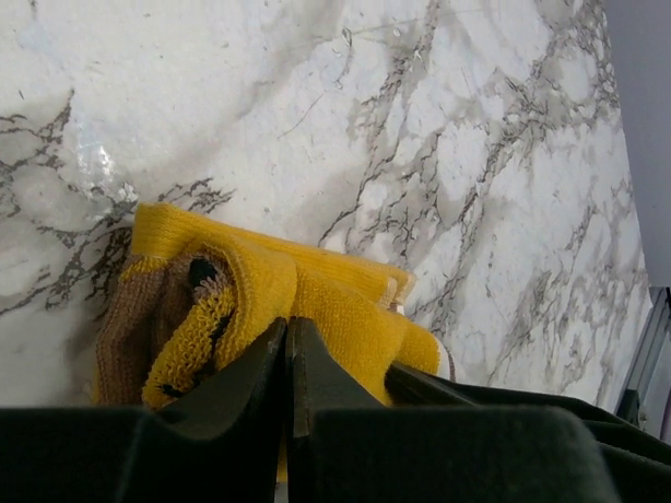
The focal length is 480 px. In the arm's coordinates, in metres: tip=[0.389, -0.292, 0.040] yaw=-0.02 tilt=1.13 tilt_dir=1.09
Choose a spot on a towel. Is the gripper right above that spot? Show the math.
Towel: pixel (214, 278)
Where the gripper would land: (235, 324)
Gap right in the picture: about -0.030 m
Gap up in the picture: about 0.014 m
Picture right, in the arm's axes = (cos(yaw), sin(yaw)) = (cos(-0.02), sin(-0.02)) = (1.000, -0.020)
Picture up, in the arm's axes = (-sin(yaw), cos(yaw)) = (0.020, 1.000)
Move = gap right * picture right + gap up * picture up = -0.030 * (1.000, -0.020) + 0.014 * (0.020, 1.000) = (-0.030, 0.015) m
New position = tip + move = (0.389, -0.292) + (-0.030, 0.015) = (0.359, -0.277) m
Length of the move = sqrt((-0.030)^2 + 0.015^2) = 0.034 m
Lined up (within 0.02 m)? 0.034 >= 0.02, so no
